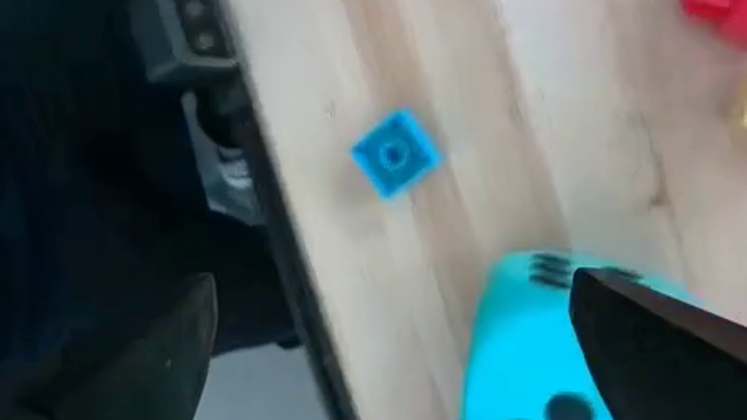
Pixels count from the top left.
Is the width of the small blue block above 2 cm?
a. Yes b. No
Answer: a.
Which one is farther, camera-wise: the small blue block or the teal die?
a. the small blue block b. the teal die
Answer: a.
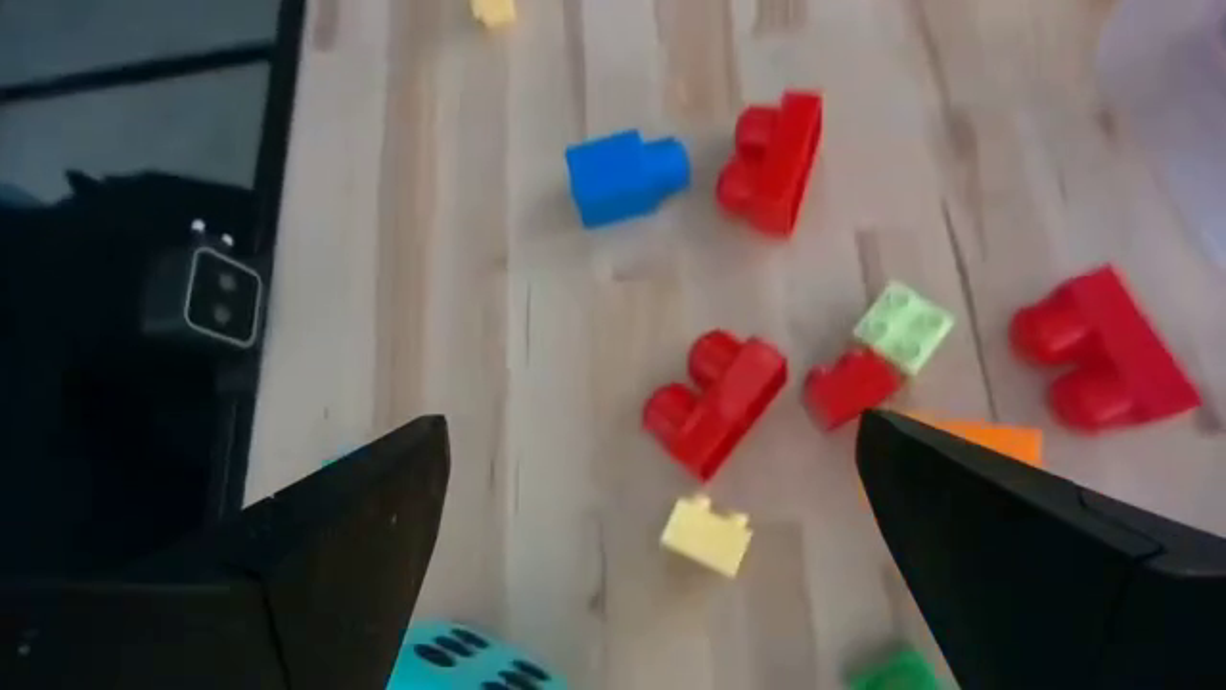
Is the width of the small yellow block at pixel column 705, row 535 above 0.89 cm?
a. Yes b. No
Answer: a.
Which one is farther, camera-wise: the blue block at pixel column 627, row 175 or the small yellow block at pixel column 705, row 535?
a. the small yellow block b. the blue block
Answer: b.
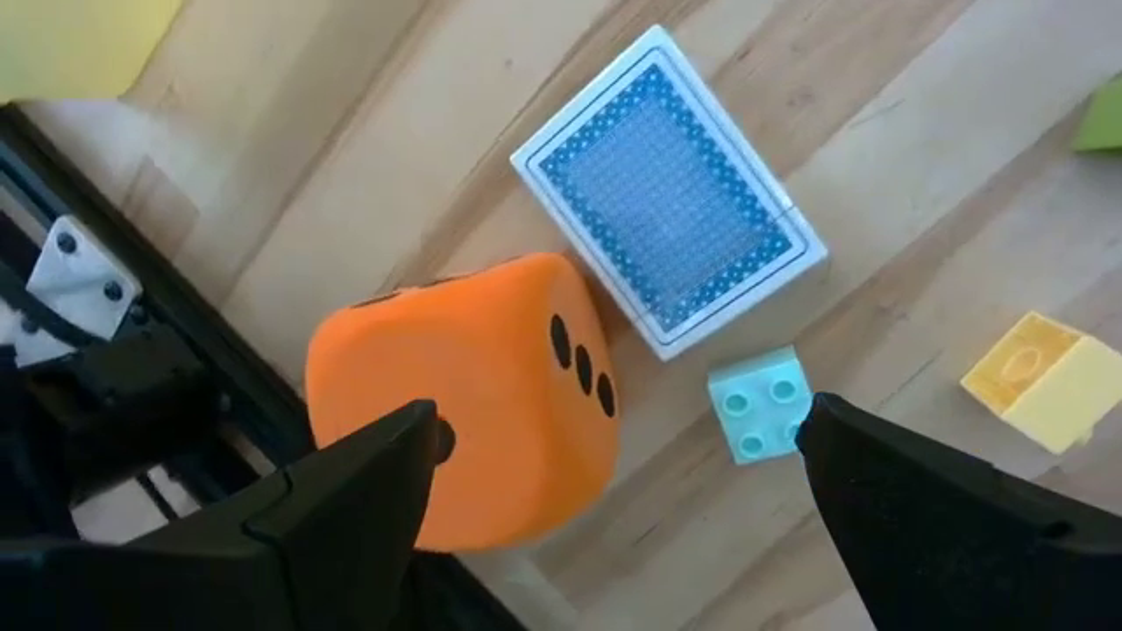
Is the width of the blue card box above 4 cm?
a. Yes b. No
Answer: a.
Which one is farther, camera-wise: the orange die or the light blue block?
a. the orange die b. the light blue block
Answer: b.
